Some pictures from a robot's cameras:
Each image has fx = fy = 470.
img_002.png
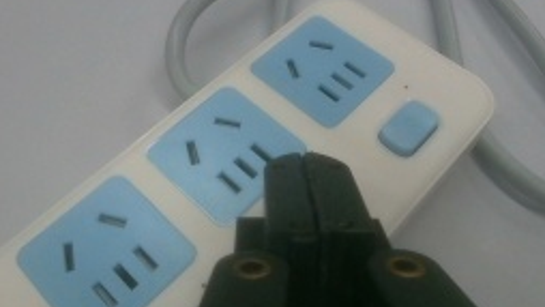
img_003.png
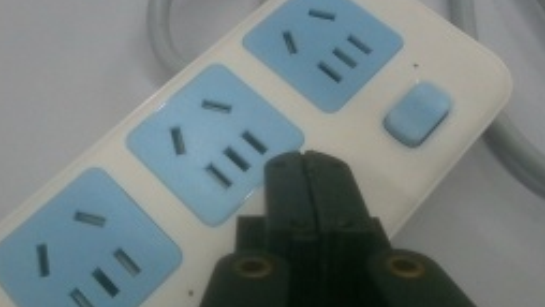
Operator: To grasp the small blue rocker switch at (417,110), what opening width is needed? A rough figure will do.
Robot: 12 millimeters
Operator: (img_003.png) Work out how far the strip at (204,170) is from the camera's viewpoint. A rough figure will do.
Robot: 116 millimeters
